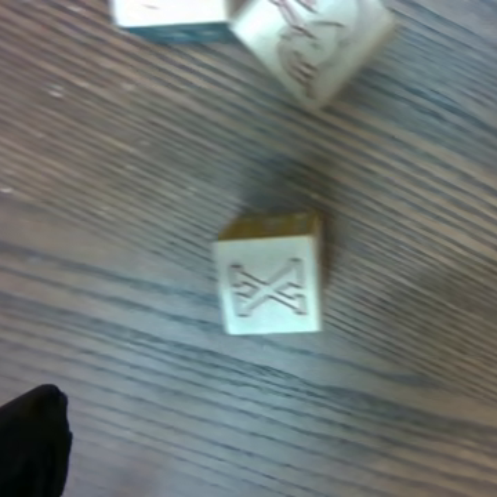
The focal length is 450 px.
Tell me how far into the scene the yellow-faced cube at (268,246) sits, measured from the camera.
A. 130 mm
B. 275 mm
Answer: A. 130 mm
i wonder if the yellow-faced cube at (268,246) is wider than 60 mm
A. Yes
B. No
Answer: B. No
